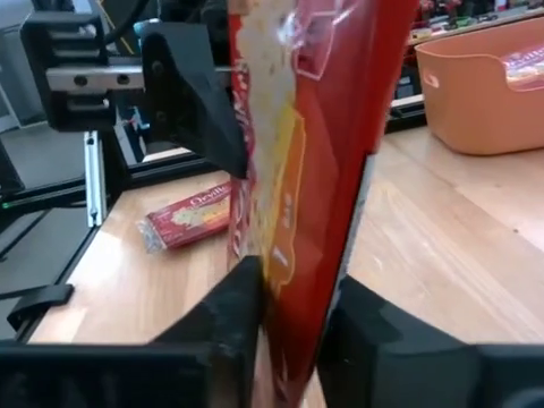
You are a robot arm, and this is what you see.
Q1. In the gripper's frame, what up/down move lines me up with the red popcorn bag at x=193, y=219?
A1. Down: 9.9 cm

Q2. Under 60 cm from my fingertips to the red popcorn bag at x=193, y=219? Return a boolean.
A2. True

